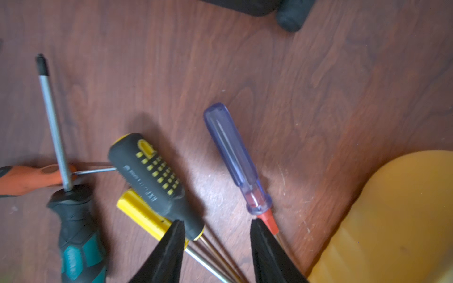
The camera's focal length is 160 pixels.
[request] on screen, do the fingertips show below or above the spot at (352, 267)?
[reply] above
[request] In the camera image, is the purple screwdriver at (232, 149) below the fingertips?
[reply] no
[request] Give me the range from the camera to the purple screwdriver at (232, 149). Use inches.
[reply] 4 in
